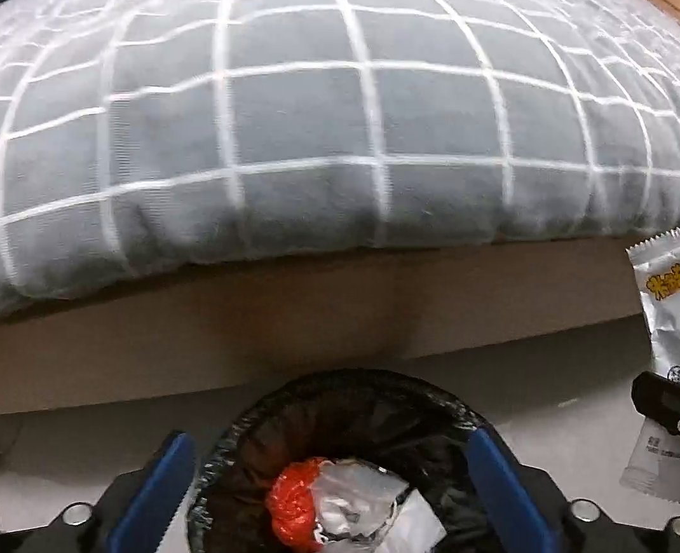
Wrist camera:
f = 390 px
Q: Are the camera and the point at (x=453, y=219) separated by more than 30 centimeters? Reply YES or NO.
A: NO
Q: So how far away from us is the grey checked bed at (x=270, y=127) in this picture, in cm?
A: 12.2 centimeters
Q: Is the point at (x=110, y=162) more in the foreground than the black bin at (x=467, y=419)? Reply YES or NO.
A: YES
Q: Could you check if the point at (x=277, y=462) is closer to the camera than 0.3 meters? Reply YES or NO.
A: NO
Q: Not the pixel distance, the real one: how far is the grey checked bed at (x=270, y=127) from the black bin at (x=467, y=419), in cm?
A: 28.3 centimeters
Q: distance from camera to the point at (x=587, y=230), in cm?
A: 16.6 centimeters
